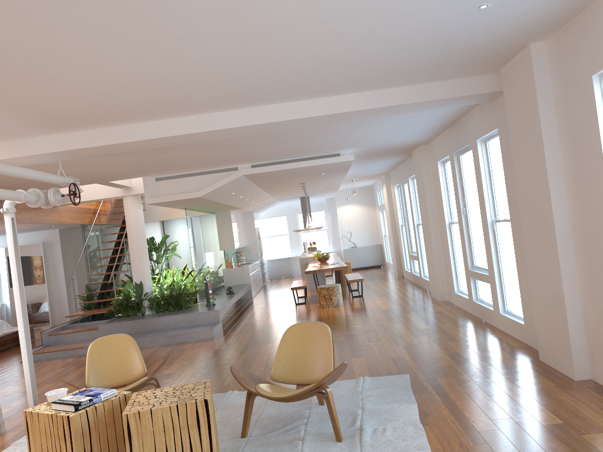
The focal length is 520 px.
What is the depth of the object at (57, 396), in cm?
374.1
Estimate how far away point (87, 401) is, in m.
3.626
